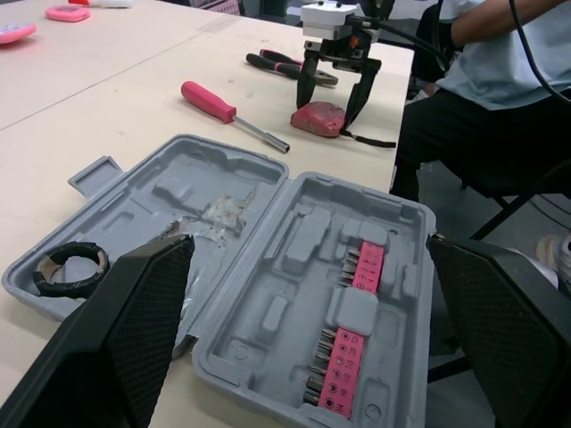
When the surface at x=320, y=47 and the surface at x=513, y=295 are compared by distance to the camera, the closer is the surface at x=513, y=295.
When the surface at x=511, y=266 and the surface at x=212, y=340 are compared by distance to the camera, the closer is the surface at x=511, y=266.
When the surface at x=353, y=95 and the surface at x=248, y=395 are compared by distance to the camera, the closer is the surface at x=248, y=395.
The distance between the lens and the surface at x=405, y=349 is 200 mm.
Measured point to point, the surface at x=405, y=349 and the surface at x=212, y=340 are 110 mm apart.
